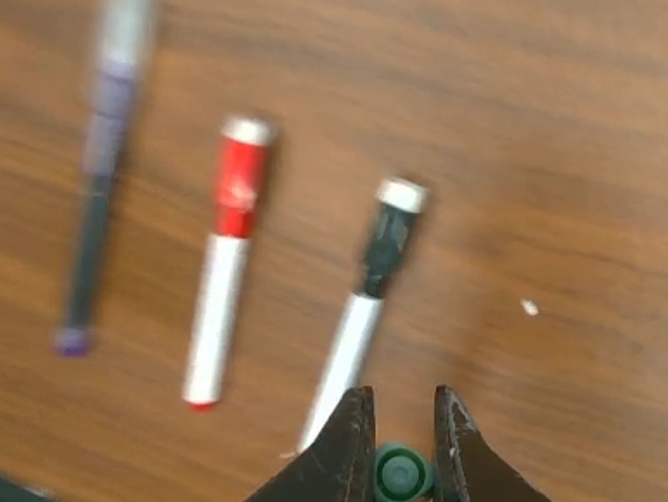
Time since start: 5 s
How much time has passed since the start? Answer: 5 seconds
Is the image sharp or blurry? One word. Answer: Blurry
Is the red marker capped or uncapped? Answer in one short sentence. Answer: The red marker is capped.
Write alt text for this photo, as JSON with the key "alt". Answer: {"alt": "Blurry view from a gripper of a pen and two markers lying on a wooden surface"}
Estimate, in the real 3D scene, the distance from the point near 400,475 to the surface at 559,16. Round it. Answer: ~15 cm
distance camera the surface at 346,414
Round it. Answer: ~12 cm
Compare the depth of the surface at 559,16 and the point near 400,475. Which is farther? Answer: the surface at 559,16
